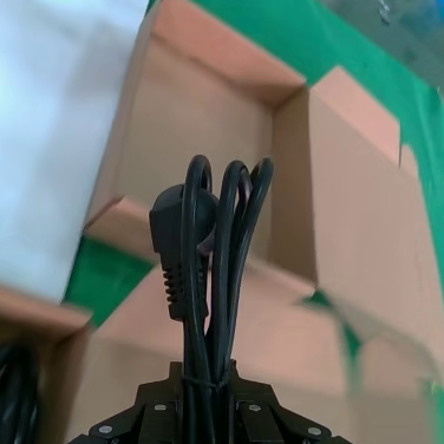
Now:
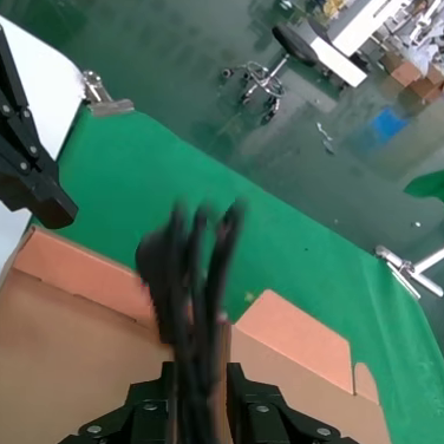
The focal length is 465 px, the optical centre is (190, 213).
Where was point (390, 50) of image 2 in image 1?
out of view
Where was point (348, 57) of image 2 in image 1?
out of view
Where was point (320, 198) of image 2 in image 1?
hidden
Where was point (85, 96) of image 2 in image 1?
out of view
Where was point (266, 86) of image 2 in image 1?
out of view
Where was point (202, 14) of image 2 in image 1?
out of view
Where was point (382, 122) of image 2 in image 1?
out of view
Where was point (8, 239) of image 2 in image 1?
[136, 12]
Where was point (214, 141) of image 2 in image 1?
hidden
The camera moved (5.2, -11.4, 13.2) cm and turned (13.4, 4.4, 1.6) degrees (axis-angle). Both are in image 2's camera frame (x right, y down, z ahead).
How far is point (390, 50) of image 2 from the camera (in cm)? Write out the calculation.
Match in image 1: out of view, so can't triangulate
Estimated depth ~ 564.7 cm
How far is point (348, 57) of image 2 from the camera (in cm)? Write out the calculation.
Match in image 1: out of view, so can't triangulate
Estimated depth ~ 448.2 cm
